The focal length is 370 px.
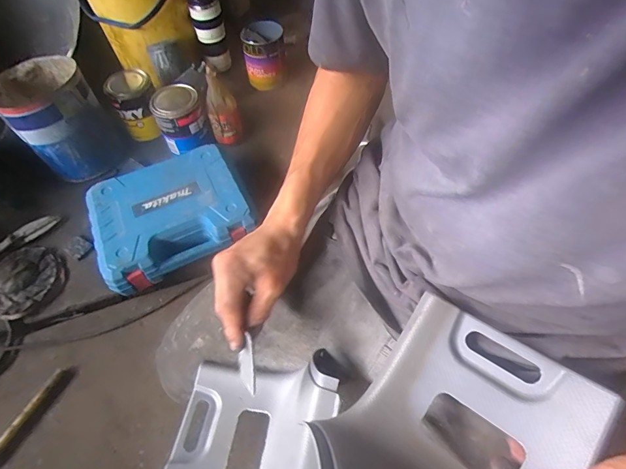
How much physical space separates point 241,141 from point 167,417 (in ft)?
1.946

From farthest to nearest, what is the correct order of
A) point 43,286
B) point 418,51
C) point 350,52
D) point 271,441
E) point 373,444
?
point 43,286 > point 271,441 > point 350,52 > point 373,444 > point 418,51

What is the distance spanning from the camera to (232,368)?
460 millimetres

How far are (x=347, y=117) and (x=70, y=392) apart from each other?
586 millimetres

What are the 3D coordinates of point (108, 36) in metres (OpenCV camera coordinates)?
(-0.511, -0.494, 0.932)

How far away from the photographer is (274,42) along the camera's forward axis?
0.904 metres

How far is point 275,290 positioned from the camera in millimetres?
360

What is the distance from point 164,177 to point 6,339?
37.8 cm

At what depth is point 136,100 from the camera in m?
0.825

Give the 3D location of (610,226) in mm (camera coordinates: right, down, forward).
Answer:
(154, -4, 199)

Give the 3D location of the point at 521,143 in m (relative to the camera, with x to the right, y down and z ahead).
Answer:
(0.116, -0.050, 0.213)

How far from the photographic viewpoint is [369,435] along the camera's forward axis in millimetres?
292

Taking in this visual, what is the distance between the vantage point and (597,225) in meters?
0.202

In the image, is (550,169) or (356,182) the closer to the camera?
(550,169)

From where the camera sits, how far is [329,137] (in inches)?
16.12

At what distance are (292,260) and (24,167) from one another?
2.849ft

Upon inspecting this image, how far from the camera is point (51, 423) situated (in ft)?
1.810

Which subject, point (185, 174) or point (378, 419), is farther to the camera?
point (185, 174)

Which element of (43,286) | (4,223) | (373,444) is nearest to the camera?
(373,444)

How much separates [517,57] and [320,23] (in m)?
0.221

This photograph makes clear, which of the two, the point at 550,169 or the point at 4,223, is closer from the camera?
the point at 550,169

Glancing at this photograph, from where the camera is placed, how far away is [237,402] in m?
0.437

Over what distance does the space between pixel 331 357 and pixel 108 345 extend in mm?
401
